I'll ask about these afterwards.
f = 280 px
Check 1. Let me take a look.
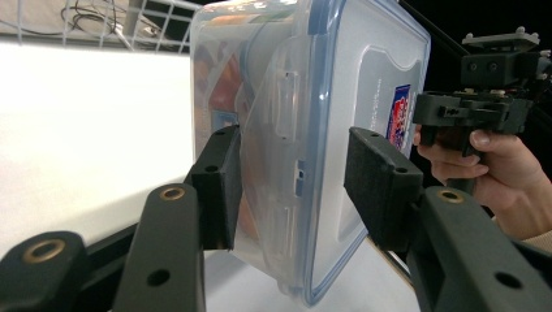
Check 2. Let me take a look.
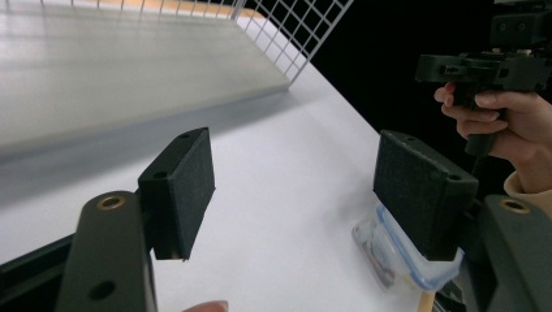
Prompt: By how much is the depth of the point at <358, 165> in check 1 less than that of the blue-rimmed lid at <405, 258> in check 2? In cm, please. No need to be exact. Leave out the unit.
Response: 16

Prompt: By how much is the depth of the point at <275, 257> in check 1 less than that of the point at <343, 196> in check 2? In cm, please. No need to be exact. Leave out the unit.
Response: 21

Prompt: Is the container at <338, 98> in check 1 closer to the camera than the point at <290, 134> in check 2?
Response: yep

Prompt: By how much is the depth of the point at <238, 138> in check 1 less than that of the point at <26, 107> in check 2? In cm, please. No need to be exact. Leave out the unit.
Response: 9

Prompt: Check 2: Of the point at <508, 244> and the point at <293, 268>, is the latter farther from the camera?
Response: yep

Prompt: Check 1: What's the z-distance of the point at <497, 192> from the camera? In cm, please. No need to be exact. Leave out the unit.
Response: 28

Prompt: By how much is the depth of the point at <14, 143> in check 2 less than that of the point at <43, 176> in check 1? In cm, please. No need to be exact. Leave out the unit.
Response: 13

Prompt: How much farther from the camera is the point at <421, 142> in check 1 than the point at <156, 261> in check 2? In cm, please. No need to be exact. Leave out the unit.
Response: 9

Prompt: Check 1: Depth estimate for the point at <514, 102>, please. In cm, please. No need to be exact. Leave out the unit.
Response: 23

